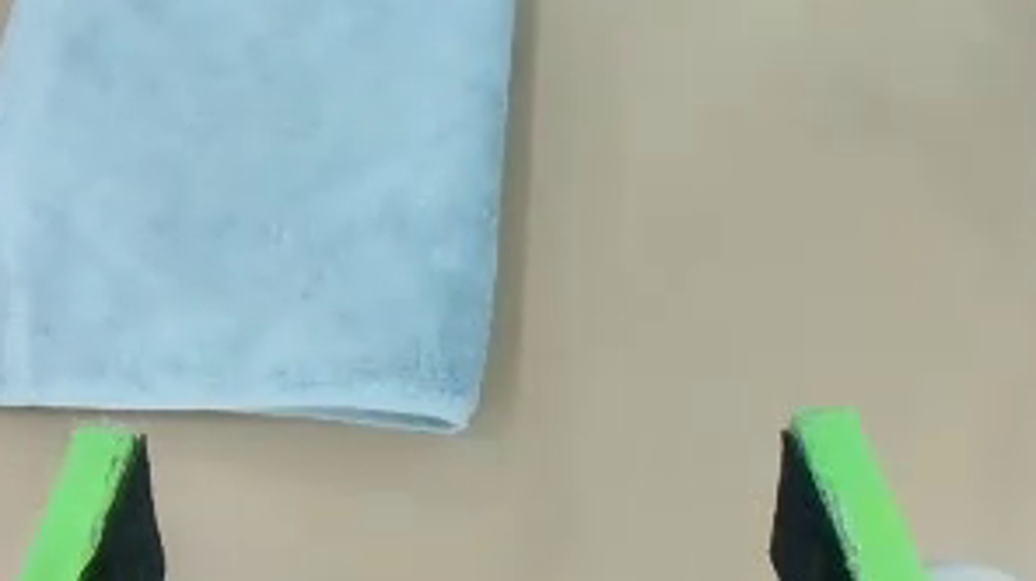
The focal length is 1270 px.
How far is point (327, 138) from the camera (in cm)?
41.7
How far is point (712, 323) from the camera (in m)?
0.397
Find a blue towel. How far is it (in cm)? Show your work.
Position in the image: (267, 33)
Endpoints: (3, 32), (512, 74)
Span in pixels = √((512 − 3)² + (74 − 32)²) = 511 px
True span ≈ 18.0 cm
Distance from the camera = focal length × true span ÷ span in pixels = 1270 × 18.0 ÷ 511 = 44.7 cm
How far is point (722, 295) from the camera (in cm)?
40.2
